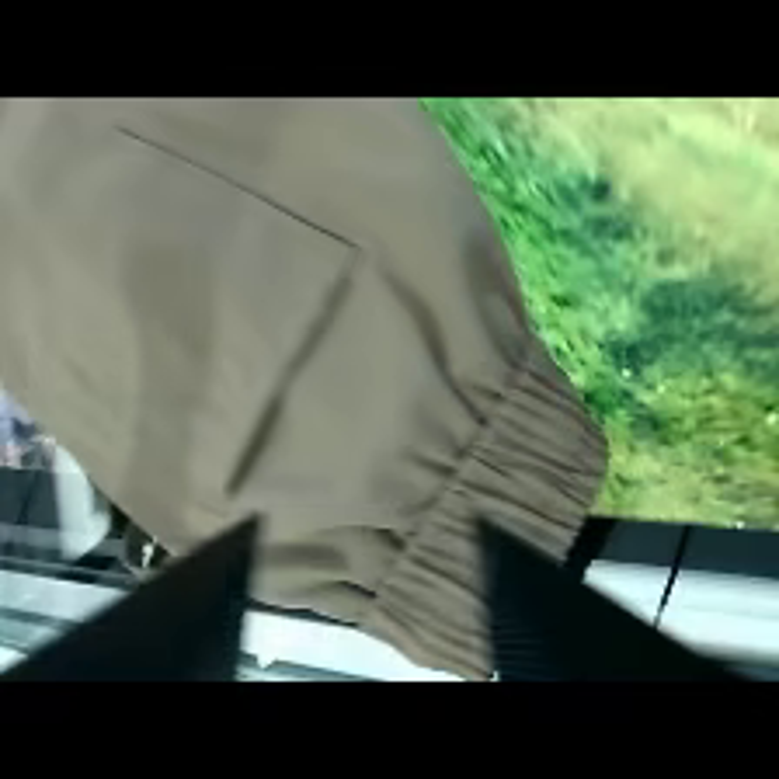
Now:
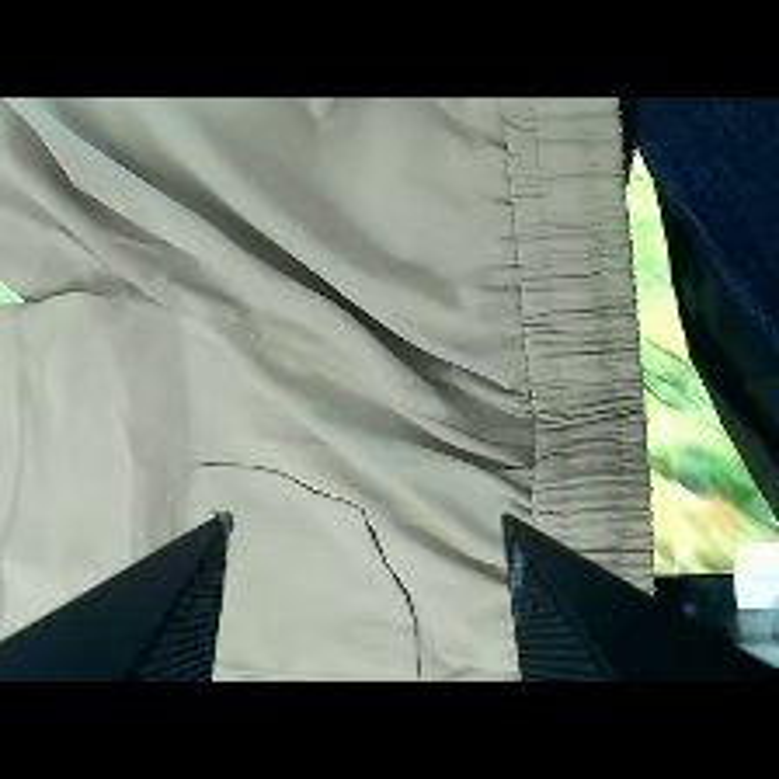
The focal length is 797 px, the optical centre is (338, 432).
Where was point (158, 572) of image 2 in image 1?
on the gripper
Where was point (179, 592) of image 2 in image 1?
on the gripper
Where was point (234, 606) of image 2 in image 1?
[296, 497]
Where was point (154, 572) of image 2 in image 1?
on the gripper
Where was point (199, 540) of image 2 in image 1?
on the gripper
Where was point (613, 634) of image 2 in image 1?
on the gripper
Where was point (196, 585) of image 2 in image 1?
on the gripper
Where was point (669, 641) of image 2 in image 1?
on the gripper
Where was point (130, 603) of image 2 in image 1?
on the gripper
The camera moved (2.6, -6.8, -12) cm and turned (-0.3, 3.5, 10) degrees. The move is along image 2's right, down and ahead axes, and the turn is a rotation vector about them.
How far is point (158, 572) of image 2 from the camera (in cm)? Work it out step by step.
In image 1: it moves with the camera, so can't triangulate
Depth by eye: about 13.6 cm
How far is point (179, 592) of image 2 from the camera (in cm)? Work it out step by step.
In image 1: it moves with the camera, so can't triangulate
Depth by eye: about 13.2 cm
